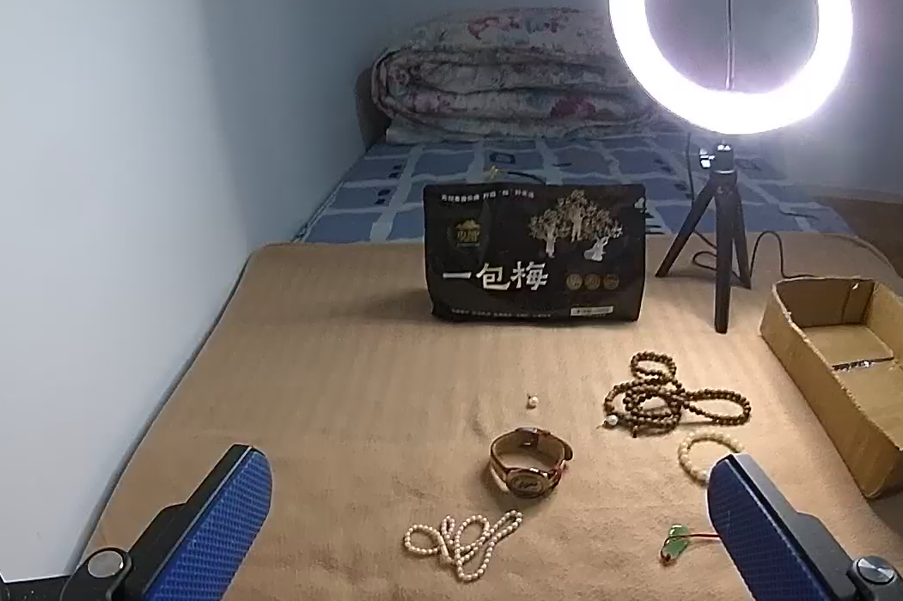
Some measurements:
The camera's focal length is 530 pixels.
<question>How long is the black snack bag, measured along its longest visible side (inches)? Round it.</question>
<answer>About 9 in.</answer>
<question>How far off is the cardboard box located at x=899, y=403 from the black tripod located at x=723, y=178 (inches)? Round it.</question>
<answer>About 12 in.</answer>
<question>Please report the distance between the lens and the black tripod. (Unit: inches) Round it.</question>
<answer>About 21 in.</answer>
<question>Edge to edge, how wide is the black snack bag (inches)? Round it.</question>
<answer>About 6 in.</answer>
